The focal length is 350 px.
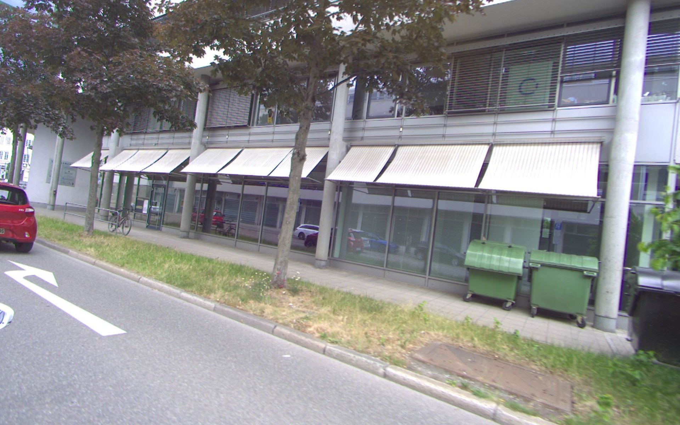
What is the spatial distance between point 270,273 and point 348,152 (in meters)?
5.18

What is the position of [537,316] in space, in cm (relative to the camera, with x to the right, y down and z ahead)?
(441, 206, 788)

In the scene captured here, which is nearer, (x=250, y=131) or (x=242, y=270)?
(x=242, y=270)

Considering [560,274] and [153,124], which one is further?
[153,124]

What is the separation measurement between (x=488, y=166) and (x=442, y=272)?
10.5ft

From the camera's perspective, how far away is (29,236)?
7348 millimetres

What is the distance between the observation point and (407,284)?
1006 centimetres

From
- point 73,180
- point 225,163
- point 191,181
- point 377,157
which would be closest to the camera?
point 377,157

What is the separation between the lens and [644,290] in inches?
193

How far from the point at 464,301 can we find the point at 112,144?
19950mm

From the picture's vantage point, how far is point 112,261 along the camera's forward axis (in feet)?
25.0

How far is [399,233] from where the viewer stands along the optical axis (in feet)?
35.4

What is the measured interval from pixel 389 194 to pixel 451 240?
249cm

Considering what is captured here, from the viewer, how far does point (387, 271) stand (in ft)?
35.3

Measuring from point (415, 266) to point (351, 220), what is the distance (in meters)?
2.73

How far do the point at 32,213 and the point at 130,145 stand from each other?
13.9 metres

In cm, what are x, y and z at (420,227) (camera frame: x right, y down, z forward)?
(242, 16, 1074)

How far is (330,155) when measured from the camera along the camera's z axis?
37.2 ft

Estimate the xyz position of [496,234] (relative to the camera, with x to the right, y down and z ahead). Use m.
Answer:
(4.23, 0.32, 9.55)

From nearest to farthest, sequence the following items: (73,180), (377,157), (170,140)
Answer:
(377,157) → (170,140) → (73,180)

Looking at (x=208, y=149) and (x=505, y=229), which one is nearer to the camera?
(x=505, y=229)

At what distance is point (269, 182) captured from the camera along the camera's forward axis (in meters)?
13.8

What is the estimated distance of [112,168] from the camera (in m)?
18.0
